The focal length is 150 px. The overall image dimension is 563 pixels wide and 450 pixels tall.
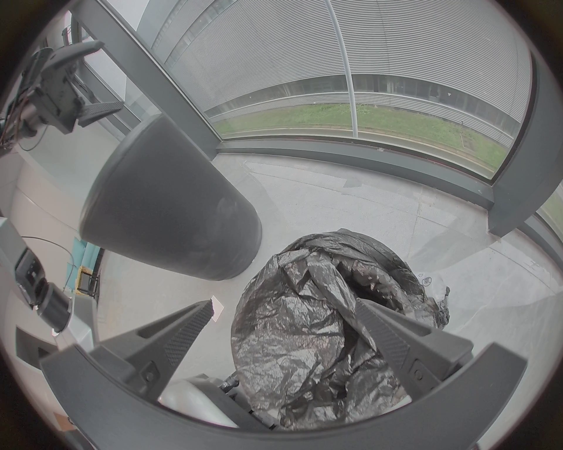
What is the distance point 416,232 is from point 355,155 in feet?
1.011

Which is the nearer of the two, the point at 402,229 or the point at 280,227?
the point at 402,229

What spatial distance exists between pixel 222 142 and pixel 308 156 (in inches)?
26.69

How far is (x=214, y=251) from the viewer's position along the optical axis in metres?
0.348

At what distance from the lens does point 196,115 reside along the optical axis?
71.4cm

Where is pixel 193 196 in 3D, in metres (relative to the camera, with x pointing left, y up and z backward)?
(0.169, 0.057, -0.268)

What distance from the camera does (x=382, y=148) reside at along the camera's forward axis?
421mm

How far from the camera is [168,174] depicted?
21.9 cm

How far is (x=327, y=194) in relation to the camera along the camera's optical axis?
1.611 feet

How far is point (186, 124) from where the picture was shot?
27.29 inches

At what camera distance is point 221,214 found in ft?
1.091

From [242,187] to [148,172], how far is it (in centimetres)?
50.6

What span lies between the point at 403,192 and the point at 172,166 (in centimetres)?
59.3

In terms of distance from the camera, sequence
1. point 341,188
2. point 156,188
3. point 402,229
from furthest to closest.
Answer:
point 341,188
point 402,229
point 156,188

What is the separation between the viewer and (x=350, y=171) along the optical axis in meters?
0.494

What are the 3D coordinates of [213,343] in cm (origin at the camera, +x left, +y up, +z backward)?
(23.6, -41.3, -42.4)

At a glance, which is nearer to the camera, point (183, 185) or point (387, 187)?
point (183, 185)

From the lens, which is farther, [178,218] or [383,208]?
[383,208]

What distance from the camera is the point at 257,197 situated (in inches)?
24.27

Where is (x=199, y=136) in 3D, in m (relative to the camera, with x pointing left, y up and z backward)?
(0.504, 0.554, -0.792)

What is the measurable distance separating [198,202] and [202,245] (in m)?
0.098

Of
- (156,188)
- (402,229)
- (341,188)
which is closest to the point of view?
(156,188)

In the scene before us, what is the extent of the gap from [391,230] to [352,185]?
0.194m
